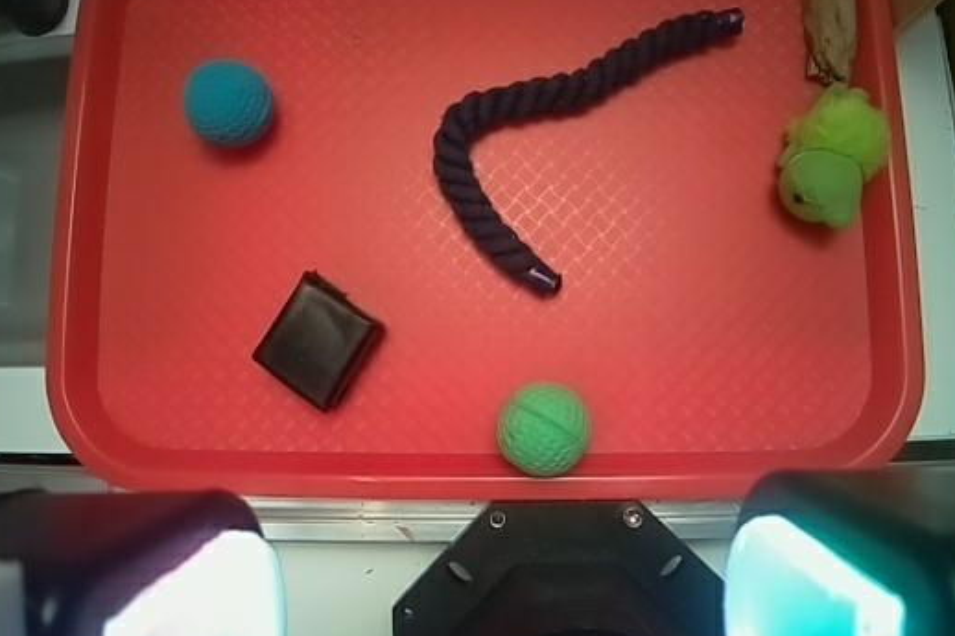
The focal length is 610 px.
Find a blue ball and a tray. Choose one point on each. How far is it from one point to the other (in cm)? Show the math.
Blue ball: pixel (229, 102), depth: about 27.0 cm
Tray: pixel (657, 358), depth: about 28.2 cm
Gap in the image plane: about 22.7 cm
Depth gap = 28.2 - 27.0 = 1.2 cm
Distance = sqrt(gap in the image plane^2 + depth gap^2) = sqrt(22.7^2 + 1.2^2) = 22.7 cm
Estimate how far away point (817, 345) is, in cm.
28.2
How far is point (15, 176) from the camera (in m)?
0.302
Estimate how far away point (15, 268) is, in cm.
29.9
